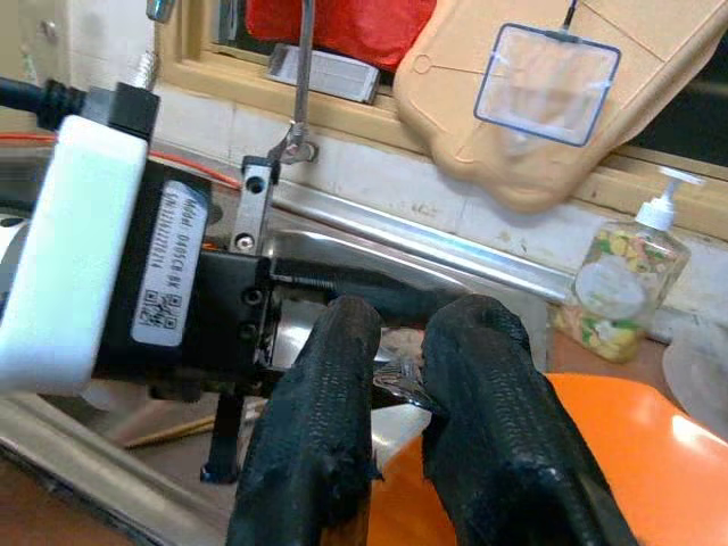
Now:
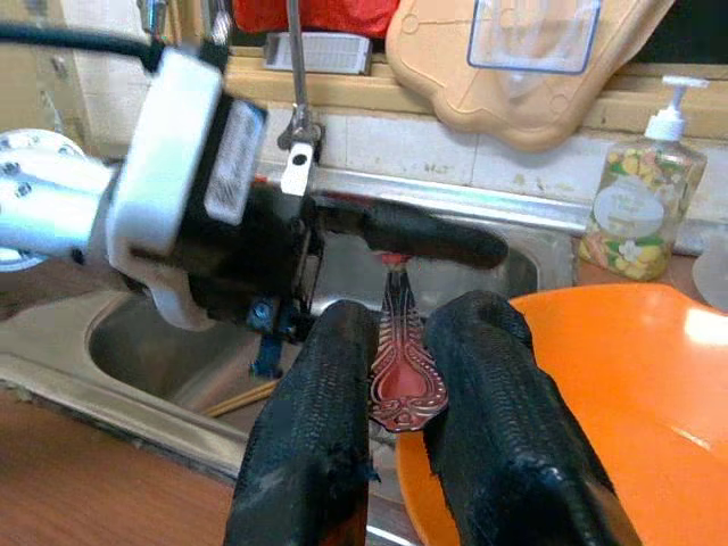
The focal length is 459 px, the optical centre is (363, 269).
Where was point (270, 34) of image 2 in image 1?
[278, 45]
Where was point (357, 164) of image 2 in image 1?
[345, 191]
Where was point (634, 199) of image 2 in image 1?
[616, 280]
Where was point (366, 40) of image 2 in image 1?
[375, 70]
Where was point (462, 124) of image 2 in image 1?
[457, 172]
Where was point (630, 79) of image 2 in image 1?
[625, 159]
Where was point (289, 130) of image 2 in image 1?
[282, 145]
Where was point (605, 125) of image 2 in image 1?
[595, 199]
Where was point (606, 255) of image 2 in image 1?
[581, 330]
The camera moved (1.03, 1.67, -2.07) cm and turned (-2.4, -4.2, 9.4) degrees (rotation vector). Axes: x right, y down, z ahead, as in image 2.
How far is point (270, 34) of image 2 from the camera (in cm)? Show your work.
In image 1: (278, 45)
Lens distortion: small
Corrected for the turn = (278, 45) rotated by (2.4, 4.2, -9.4) degrees = (274, 38)
Parallax in x = 274 - 270 = 4 px, too small to triangulate
Estimated depth ≈ 69.3 cm
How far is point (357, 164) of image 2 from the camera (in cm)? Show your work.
In image 1: (345, 191)
Lens distortion: small
Corrected for the turn = (345, 191) rotated by (2.4, 4.2, -9.4) degrees = (364, 173)
Parallax in y = 173 - 164 = 9 px, too small to triangulate
Estimated depth ≈ 67.0 cm
